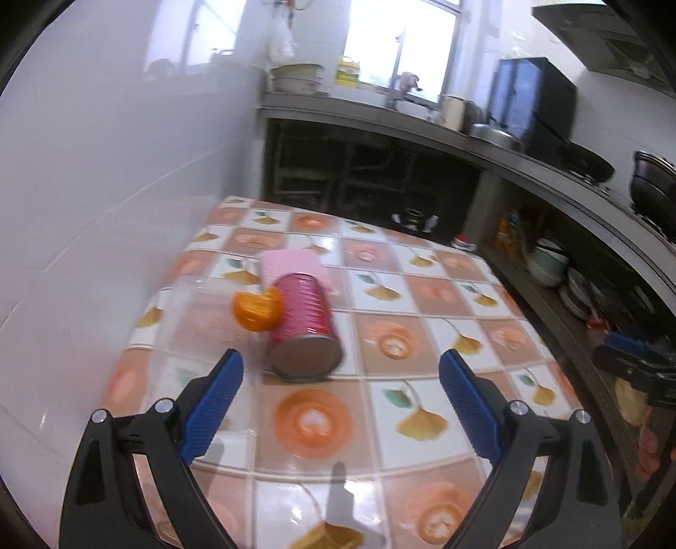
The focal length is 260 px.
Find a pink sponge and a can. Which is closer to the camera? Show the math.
Pink sponge: at (278, 264), depth ≈ 32.8 cm
Can: at (303, 346), depth ≈ 19.9 cm
Comparison: 19.9 < 32.8
Closer: can
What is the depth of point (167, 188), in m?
0.314
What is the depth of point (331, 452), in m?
0.177
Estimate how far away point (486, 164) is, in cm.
91.3
